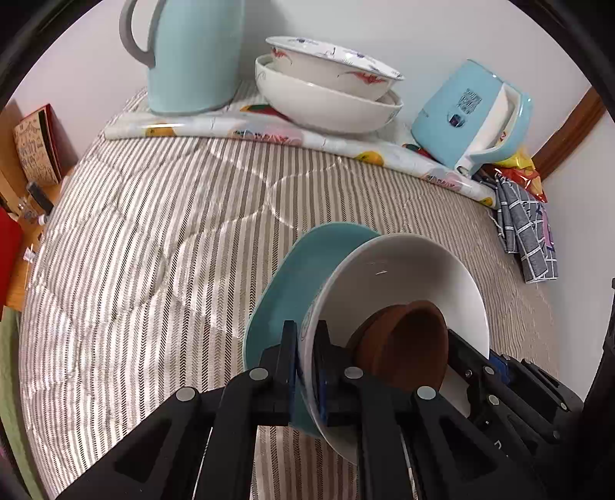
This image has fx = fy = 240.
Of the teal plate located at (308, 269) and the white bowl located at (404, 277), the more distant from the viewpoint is the teal plate.
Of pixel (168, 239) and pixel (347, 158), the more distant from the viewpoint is pixel (347, 158).
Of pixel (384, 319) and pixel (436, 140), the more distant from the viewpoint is pixel (436, 140).
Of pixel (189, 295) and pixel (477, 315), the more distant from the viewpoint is pixel (189, 295).
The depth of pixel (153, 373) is 5 inches.
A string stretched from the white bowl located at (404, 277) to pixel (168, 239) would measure 7 inches.
